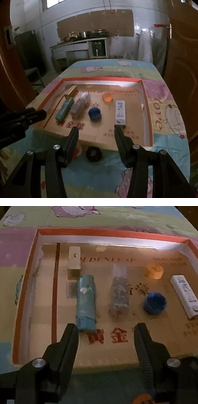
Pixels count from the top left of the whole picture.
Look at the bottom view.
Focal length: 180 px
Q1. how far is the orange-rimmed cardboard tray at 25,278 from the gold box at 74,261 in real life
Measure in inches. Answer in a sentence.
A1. The gold box at 74,261 and the orange-rimmed cardboard tray at 25,278 sit about 3 inches from each other.

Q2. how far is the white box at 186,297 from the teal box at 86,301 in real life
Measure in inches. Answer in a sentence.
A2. The teal box at 86,301 and the white box at 186,297 sit about 6 inches from each other.

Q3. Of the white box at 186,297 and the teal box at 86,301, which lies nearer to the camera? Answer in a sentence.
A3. Depth-wise, of the white box at 186,297 and the teal box at 86,301, the nearer is the teal box.

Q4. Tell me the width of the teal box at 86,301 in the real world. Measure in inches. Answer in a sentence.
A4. Edge to edge, the teal box at 86,301 spans 1 inch.

